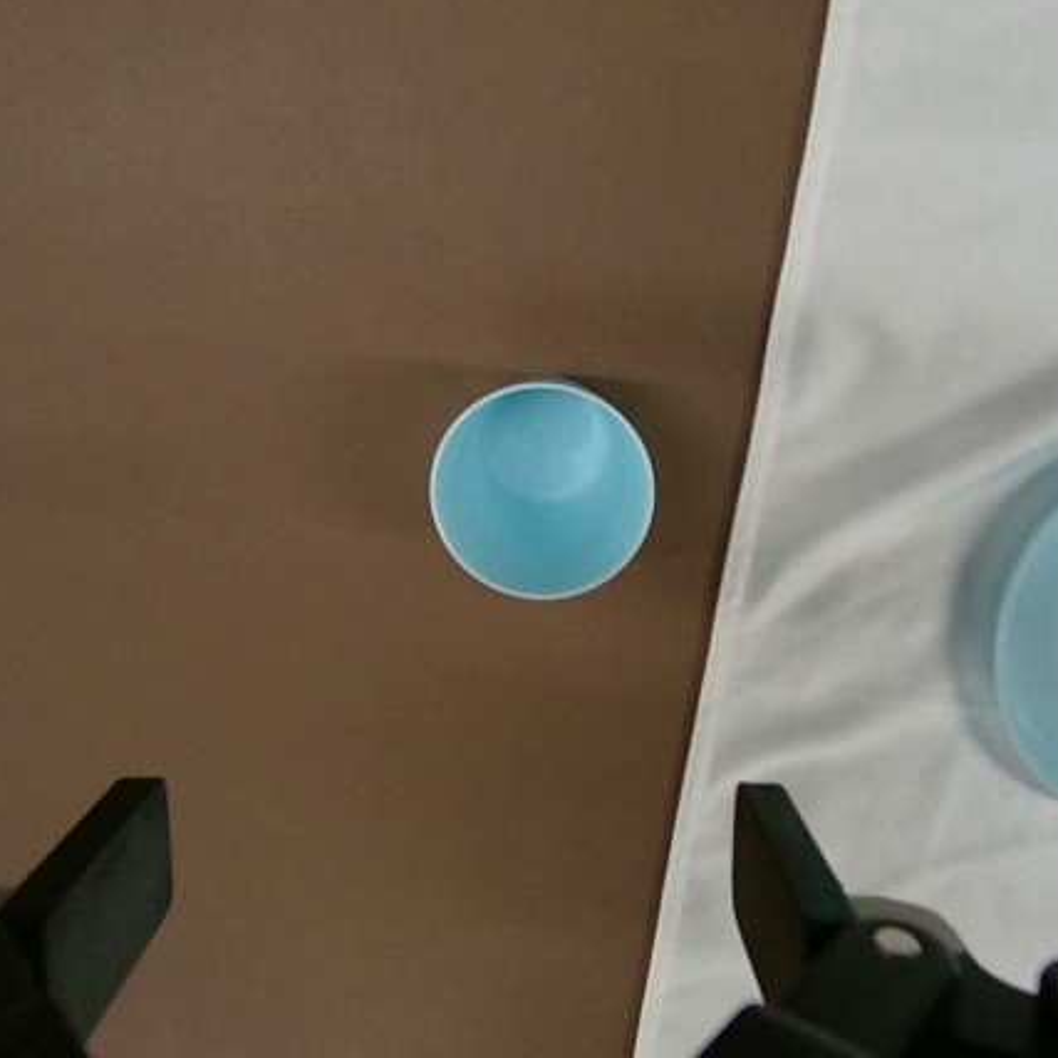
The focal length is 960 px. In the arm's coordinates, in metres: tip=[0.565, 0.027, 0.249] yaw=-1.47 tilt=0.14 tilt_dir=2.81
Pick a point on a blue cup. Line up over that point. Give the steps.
Blue cup: at (543, 486)
Going straight down, the gripper lands at: (520, 495)
Offset right in the image ≈ 0.009 m
Offset up in the image ≈ 0.003 m
Image right, in the arm's axes = (cos(yaw), sin(yaw)) = (cos(-1.47), sin(-1.47)) = (0.101, -0.995)
Image up, in the arm's axes = (-sin(yaw), cos(yaw)) = (0.995, 0.101)
Move = offset right · image right + offset up · image up = 0.009 · (0.101, -0.995) + 0.003 · (0.995, 0.101) = (0.004, -0.009) m
Target = tip + move = (0.565, 0.027) + (0.004, -0.009) = (0.569, 0.018) m
Length of the move = √(0.004² + (-0.009)²) = 0.010 m
Lined up before moving (within 0.02 m)? 0.010 < 0.02, so yes
